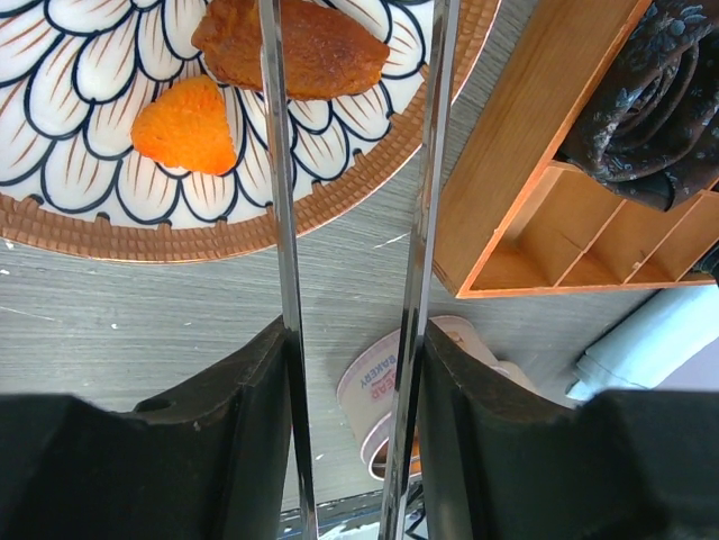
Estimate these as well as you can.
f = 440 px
Query: Is the camera closer to the wooden divided tray seen at x=528, y=169 than to the orange chunk seen at x=189, y=126?
A) No
B) Yes
Result: A
Query: Is the camera closer to point x=492, y=77 than to point x=283, y=338?
A) Yes
B) No
Result: B
Query: Is the camera closer to the patterned plate seen at x=169, y=225 than to point x=566, y=143?
A) No
B) Yes
Result: B
Query: Is the camera closer to point x=495, y=153 than to point x=267, y=381?
A) Yes
B) No
Result: B
Query: Is the camera closer to point x=252, y=504 than to point x=178, y=217?
A) Yes
B) No
Result: A
Query: Determine the distance from the wooden divided tray seen at x=528, y=169 to the orange chunk seen at x=189, y=126.
A) 150 mm
B) 242 mm
Result: A
